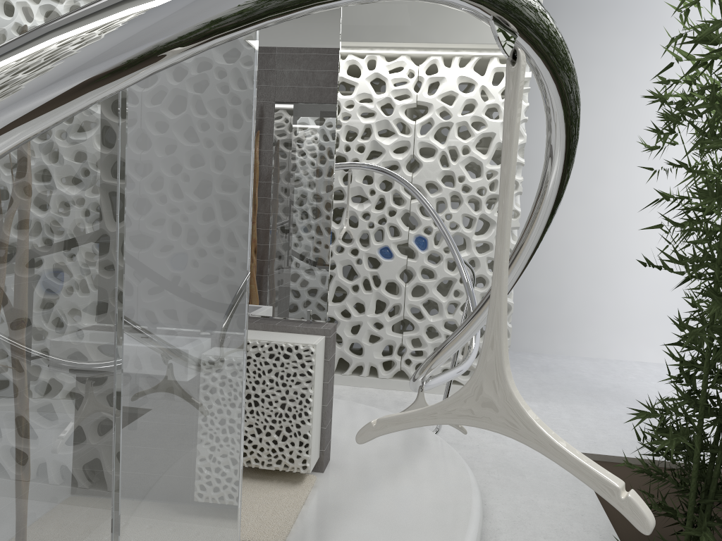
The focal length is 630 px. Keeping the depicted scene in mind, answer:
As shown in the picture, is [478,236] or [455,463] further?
[478,236]

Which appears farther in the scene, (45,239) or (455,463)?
(455,463)

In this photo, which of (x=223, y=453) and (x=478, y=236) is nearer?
(x=223, y=453)

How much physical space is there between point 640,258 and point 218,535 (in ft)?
23.1

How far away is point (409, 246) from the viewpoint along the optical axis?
5845 millimetres

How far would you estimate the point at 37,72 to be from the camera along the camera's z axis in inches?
15.9

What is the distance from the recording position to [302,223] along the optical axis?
364cm

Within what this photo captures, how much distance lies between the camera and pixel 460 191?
570cm

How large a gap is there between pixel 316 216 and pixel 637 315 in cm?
561

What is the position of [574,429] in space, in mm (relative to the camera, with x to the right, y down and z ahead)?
(1737, 1295, 5093)

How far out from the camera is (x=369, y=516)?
10.3 feet

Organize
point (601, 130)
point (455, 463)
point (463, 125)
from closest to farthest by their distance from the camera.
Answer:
point (455, 463), point (463, 125), point (601, 130)

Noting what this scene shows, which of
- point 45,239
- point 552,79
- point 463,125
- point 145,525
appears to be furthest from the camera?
point 463,125

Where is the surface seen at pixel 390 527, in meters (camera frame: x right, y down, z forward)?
(0.14, 1.25, 3.03)

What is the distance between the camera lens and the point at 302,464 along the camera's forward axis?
3.36 meters

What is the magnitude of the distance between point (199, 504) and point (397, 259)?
4263 millimetres

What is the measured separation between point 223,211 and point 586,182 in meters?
6.81

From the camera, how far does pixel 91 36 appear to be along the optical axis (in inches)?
16.4

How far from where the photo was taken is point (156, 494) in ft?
4.73

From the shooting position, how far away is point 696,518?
9.70ft

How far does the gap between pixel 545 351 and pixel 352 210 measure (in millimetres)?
3575

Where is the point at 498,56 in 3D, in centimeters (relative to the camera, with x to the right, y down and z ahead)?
(122, -190, 555)

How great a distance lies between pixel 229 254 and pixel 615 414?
4760 millimetres
